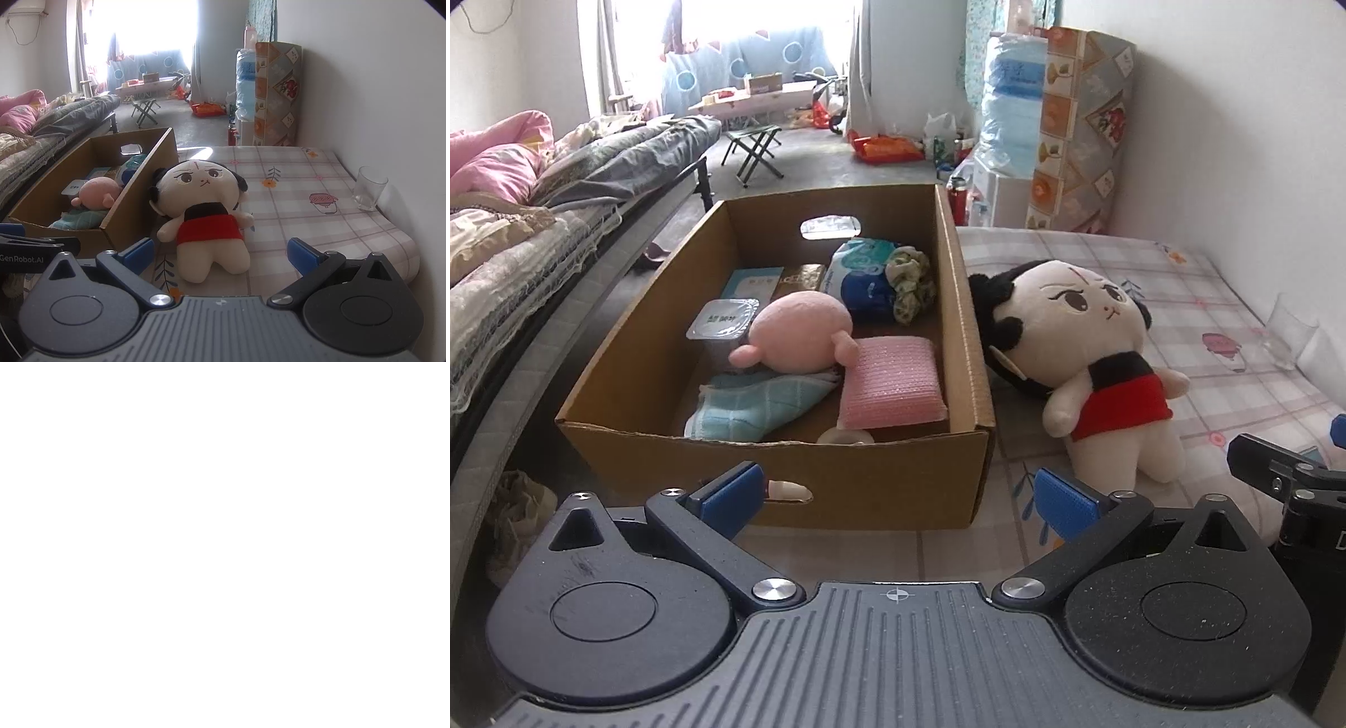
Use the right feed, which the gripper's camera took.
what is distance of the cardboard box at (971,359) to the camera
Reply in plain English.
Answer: Measured from the camera, the cardboard box at (971,359) is 0.237 meters away.
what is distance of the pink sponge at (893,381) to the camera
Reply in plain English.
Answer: Measured from the camera, the pink sponge at (893,381) is 0.330 meters away.
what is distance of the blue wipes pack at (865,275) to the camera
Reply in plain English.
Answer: Measured from the camera, the blue wipes pack at (865,275) is 0.425 meters away.
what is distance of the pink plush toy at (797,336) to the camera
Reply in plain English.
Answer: Measured from the camera, the pink plush toy at (797,336) is 0.338 meters away.
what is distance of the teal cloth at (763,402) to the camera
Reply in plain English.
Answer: Measured from the camera, the teal cloth at (763,402) is 0.321 meters away.
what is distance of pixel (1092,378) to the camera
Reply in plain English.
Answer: Measured from the camera, pixel (1092,378) is 0.271 meters away.
